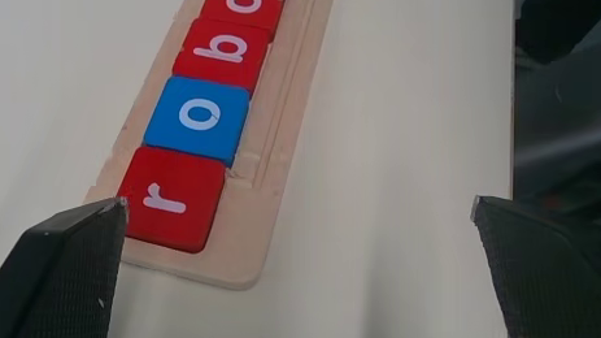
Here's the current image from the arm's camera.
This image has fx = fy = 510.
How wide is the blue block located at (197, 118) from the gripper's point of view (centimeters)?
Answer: 3.2 cm.
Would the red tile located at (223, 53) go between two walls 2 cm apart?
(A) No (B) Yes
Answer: A
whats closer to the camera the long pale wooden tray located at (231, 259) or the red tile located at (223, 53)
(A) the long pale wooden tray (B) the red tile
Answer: A
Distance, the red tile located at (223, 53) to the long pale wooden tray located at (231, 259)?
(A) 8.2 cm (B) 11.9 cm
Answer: A
